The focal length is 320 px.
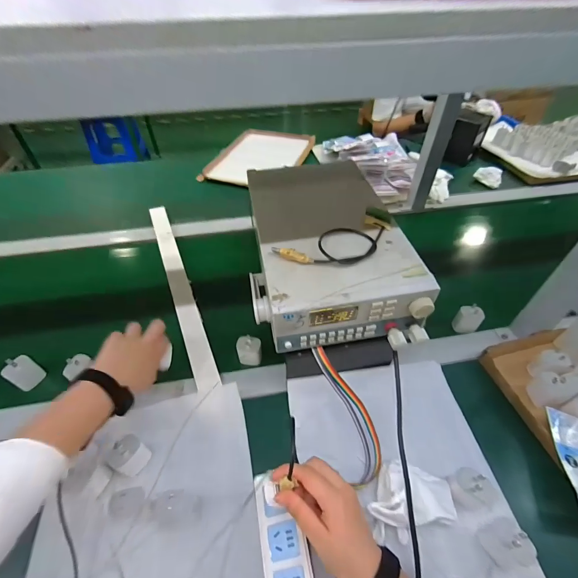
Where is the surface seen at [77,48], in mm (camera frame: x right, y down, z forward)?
(-149, -168, 224)

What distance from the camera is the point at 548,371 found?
19.66 inches

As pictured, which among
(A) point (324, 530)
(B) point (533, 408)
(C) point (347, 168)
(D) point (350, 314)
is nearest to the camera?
(A) point (324, 530)

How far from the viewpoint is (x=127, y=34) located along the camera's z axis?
0.22 m

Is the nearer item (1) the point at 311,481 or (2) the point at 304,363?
(1) the point at 311,481

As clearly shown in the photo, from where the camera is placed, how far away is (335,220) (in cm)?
63.3

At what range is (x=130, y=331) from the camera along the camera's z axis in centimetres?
46.6

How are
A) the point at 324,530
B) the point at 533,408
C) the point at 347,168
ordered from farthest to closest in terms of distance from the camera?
the point at 347,168 > the point at 533,408 > the point at 324,530

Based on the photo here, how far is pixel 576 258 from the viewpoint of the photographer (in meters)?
0.47

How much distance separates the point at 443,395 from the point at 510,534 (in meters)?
0.19

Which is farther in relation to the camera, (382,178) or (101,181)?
(101,181)

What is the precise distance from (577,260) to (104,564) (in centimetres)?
71.5

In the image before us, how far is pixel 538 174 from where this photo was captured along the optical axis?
1012mm

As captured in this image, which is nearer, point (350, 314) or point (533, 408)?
point (350, 314)

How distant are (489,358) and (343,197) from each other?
0.38m

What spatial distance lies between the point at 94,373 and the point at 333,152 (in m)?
0.91

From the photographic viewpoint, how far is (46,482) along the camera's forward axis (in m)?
0.30

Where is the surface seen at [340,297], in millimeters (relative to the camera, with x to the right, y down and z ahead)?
(63, 10, 388)

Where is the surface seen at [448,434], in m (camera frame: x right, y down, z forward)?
(0.235, 0.215, 0.471)

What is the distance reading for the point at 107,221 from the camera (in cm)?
111.8

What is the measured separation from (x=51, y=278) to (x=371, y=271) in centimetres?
105.0

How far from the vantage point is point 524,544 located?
0.35m

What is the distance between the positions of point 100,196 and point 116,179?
0.08 meters
